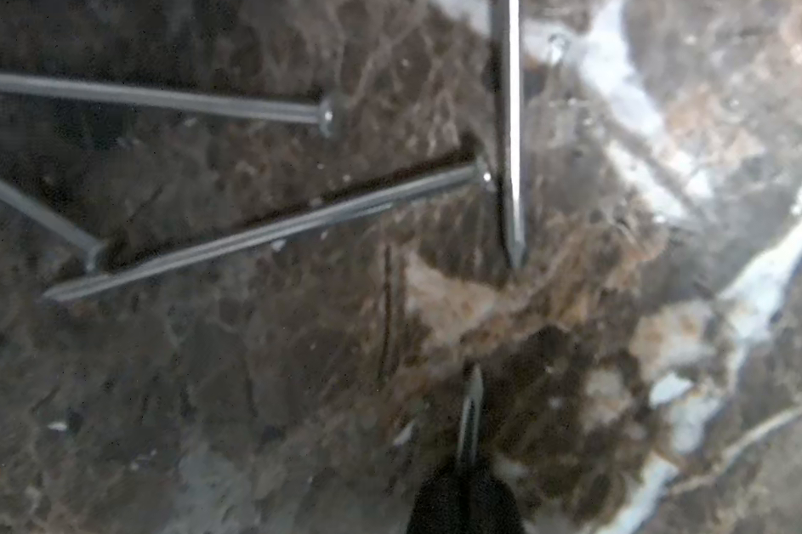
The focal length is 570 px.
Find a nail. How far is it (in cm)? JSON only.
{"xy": [469, 171], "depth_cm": 8.1}
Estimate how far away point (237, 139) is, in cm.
8.2
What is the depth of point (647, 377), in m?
0.089
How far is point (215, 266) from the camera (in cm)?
8.8
